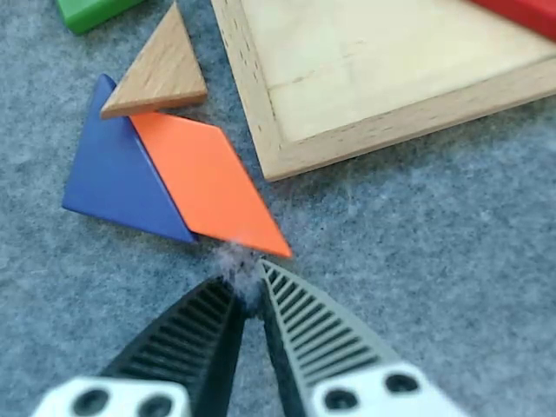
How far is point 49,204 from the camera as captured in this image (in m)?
0.14

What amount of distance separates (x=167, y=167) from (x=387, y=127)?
2.81 inches

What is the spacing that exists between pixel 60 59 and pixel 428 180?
5.43 inches

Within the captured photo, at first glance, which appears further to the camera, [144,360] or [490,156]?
[490,156]

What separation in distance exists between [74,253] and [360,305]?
0.332ft

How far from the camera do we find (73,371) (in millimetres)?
138

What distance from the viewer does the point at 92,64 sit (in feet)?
0.47

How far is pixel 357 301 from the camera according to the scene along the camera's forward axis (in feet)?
0.43

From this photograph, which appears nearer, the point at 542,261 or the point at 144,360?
the point at 144,360

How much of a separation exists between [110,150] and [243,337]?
0.249 ft

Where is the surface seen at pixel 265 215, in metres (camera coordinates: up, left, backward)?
(-0.002, 0.004, -0.125)

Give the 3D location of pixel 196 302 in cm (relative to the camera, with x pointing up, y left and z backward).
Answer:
(-2.6, 2.2, -10.7)

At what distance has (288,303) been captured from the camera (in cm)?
9.9

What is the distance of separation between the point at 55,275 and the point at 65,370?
0.03 metres

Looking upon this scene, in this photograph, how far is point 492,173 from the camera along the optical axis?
12.8cm

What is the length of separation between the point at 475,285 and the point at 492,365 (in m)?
0.03

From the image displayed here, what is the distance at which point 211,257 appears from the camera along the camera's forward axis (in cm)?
13.5

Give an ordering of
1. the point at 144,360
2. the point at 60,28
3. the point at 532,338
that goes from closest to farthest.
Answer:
1. the point at 144,360
2. the point at 532,338
3. the point at 60,28

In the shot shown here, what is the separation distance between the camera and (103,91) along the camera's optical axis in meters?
0.13

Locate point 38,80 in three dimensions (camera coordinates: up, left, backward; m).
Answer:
(0.047, 0.088, -0.144)

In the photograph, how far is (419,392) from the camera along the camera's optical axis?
0.07 meters

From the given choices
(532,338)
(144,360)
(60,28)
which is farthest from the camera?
(60,28)
